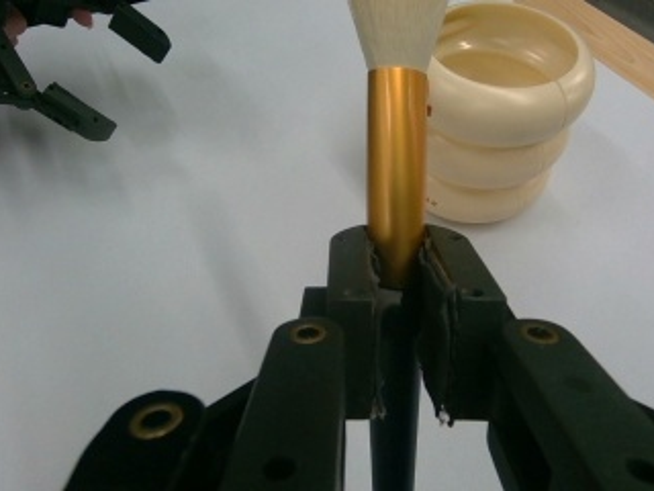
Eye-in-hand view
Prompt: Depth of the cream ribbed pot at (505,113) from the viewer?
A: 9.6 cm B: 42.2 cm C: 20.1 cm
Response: C: 20.1 cm

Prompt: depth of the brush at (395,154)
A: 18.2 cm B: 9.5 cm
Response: B: 9.5 cm

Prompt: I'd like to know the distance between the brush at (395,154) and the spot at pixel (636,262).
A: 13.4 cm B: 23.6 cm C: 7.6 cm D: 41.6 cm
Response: B: 23.6 cm

